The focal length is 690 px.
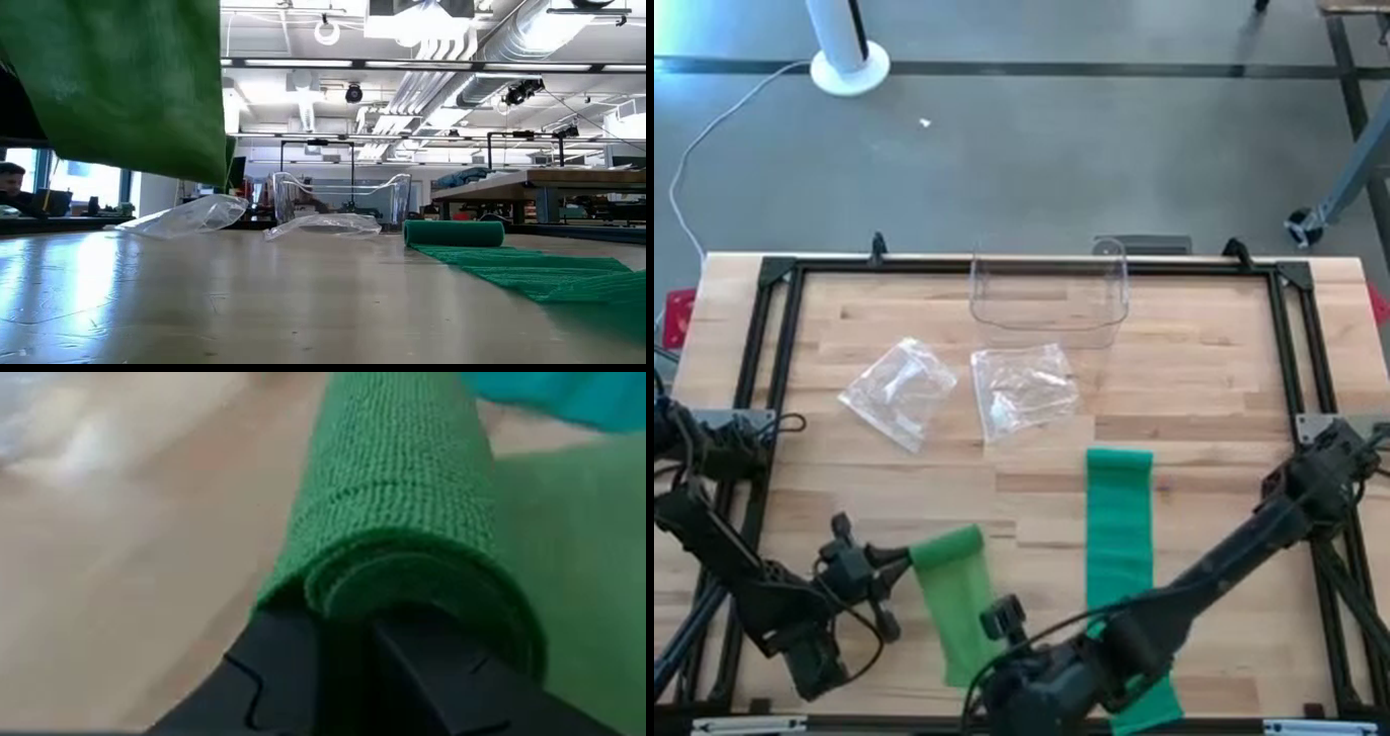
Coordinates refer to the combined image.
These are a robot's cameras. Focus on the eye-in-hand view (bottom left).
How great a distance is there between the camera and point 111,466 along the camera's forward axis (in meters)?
0.280

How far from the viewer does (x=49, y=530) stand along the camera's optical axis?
0.815 ft

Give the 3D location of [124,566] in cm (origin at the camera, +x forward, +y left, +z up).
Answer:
(23.6, 6.9, -0.4)

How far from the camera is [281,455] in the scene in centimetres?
29.4

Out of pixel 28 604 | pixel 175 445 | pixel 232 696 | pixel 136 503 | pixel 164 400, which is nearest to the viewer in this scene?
pixel 232 696

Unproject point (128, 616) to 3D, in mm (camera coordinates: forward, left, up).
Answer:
(219, 63, -20)

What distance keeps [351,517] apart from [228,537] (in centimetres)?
16.2

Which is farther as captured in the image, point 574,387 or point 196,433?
point 574,387

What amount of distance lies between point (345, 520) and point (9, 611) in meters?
0.163

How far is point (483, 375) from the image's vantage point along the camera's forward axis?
1.164 feet

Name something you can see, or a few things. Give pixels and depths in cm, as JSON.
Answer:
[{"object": "bandage roll", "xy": [406, 500], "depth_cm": 9.7}]

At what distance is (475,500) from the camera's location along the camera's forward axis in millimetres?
104

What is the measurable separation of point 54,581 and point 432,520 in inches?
6.79

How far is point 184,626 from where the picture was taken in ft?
0.714

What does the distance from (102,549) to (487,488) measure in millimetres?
167

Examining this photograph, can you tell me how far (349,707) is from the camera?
0.092 metres

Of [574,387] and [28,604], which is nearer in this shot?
[28,604]

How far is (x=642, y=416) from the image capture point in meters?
0.331
